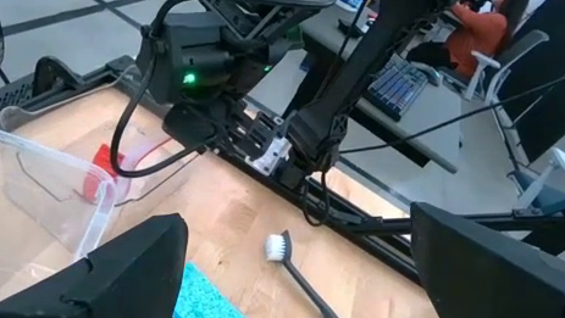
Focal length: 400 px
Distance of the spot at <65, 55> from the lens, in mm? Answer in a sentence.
The spot at <65, 55> appears at a camera distance of 1927 millimeters.
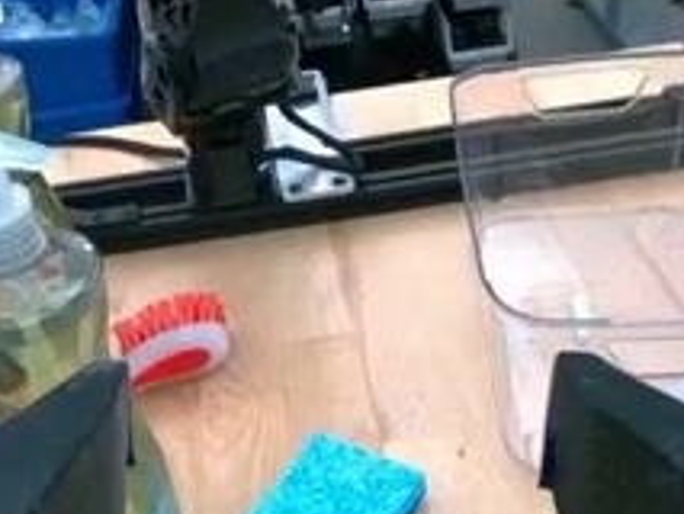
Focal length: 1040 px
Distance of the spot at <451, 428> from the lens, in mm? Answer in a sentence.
The spot at <451, 428> appears at a camera distance of 553 millimeters.
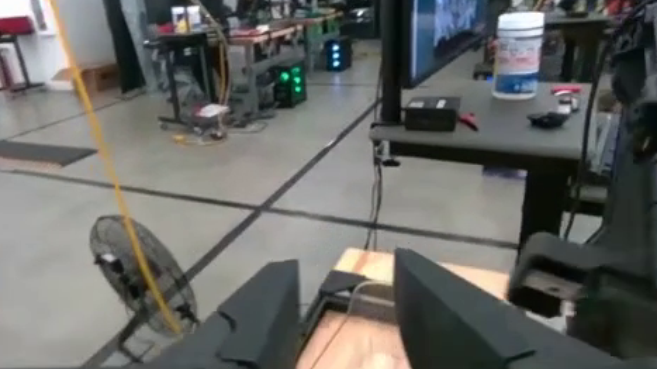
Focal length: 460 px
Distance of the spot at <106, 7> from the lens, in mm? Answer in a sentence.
The spot at <106, 7> appears at a camera distance of 4999 millimeters.
